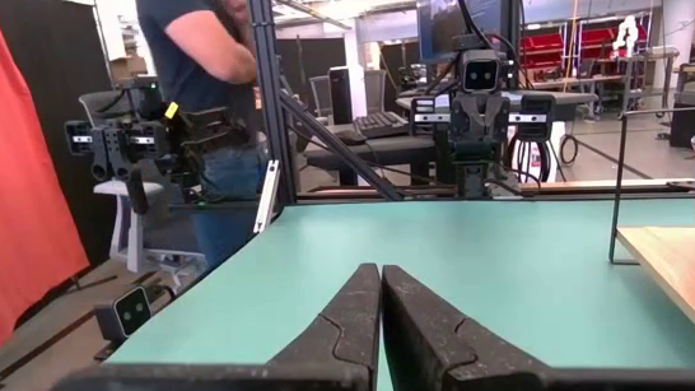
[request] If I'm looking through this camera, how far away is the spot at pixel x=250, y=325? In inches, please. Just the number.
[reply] 18.0
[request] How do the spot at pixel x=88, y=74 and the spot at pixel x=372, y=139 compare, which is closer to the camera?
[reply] spot at pixel x=372, y=139
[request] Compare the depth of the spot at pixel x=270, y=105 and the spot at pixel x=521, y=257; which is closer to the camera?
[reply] spot at pixel x=521, y=257
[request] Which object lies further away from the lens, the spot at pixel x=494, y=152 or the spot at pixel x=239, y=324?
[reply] spot at pixel x=494, y=152
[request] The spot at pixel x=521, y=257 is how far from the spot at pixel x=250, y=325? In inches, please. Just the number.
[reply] 13.9
